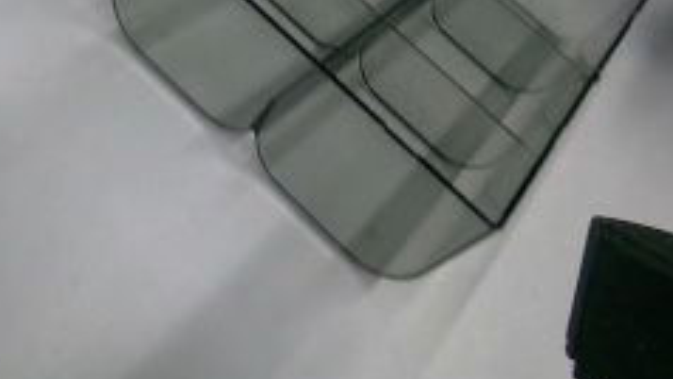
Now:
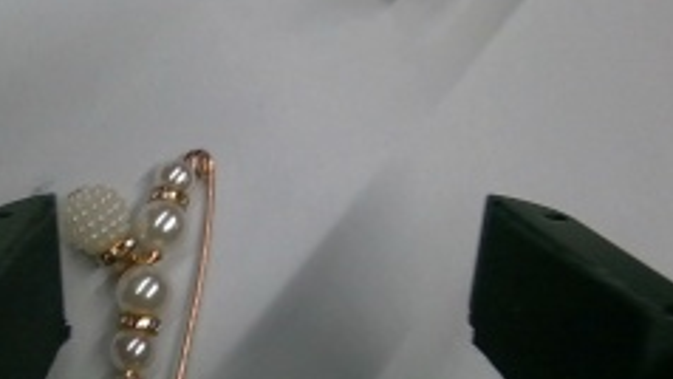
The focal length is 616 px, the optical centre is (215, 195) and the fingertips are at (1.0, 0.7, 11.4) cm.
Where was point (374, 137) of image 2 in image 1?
out of view
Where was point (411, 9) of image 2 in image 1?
[387, 295]
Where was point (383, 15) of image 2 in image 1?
[363, 300]
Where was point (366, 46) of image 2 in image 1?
[349, 335]
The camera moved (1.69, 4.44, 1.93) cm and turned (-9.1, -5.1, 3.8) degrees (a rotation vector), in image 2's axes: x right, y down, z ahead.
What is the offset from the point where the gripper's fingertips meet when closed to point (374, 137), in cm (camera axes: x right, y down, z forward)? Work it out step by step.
In image 1: out of view, so can't triangulate
Depth by eye ≈ 13.9 cm
Right of the camera = (x − centre x) × depth ÷ focal length = (374 − 215) × 13.9 ÷ 616 = 3.6 cm
Down from the camera = (y − centre y) × depth ÷ focal length = (137 − 195) × 13.9 ÷ 616 = -1.3 cm
From the fingertips = (right, down, depth) − fingertips = (3.6, -1.3, 13.9) − (1.0, 0.7, 11.4) = (2.6, -2.0, 2.5) cm
Between the fingers? no
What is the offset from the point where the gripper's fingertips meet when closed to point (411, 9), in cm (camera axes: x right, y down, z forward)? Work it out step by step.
In image 1: (387, 295)
Lens distortion: small
Without the rotation = (387, 295) rotated by (9.1, 5.1, -3.8) degrees = (449, 184)
Shift in y = 184 − 9 = 175 px
Pixels from centre = 184 − 195 = -11 px
Depth = (focal length × move down − pixels from centre × move ahead) ÷ shift = (616 × 4.44 − (-11) × 1.93) ÷ 175 = (2735.04 − (-21.23)) ÷ 175 = 2756.27 ÷ 175 = 15.8 cm
Right of the camera = (x − centre x) × depth ÷ focal length = (411 − 215) × 15.8 ÷ 616 = 5.0 cm
Down from the camera = (y − centre y) × depth ÷ focal length = (9 − 195) × 15.8 ÷ 616 = -4.8 cm
From the fingertips = (right, down, depth) − fingertips = (5.0, -4.8, 15.8) − (1.0, 0.7, 11.4) = (4.0, -5.5, 4.4) cm
Between the fingers? no
